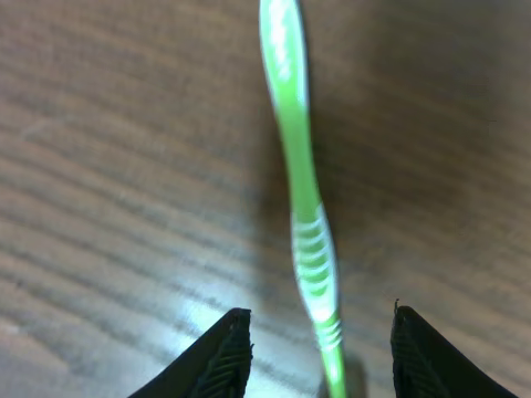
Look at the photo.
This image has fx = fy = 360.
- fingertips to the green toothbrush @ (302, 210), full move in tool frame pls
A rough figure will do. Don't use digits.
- Left by zero centimetres; up by one centimetre; forward by four centimetres.
